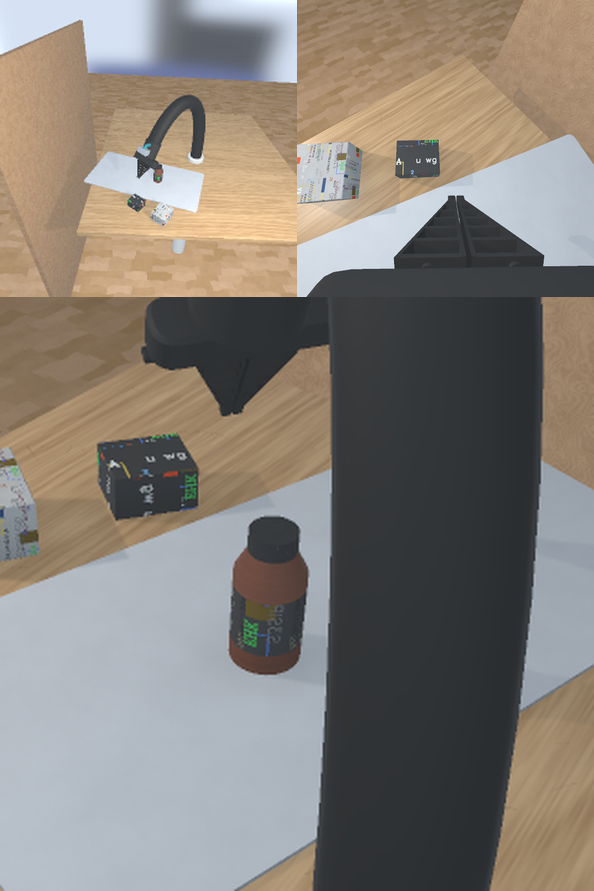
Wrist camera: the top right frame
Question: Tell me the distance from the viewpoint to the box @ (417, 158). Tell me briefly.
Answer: From the lens, the box @ (417, 158) is about 20.8 centimetres away.

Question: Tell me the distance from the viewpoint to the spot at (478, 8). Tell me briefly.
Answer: From the lens, the spot at (478, 8) is about 179.9 centimetres away.

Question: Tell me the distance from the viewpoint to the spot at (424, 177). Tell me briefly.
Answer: From the lens, the spot at (424, 177) is about 23.6 centimetres away.

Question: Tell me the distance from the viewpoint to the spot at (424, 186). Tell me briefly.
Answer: From the lens, the spot at (424, 186) is about 23.1 centimetres away.

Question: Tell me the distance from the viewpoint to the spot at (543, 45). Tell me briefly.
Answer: From the lens, the spot at (543, 45) is about 36.0 centimetres away.

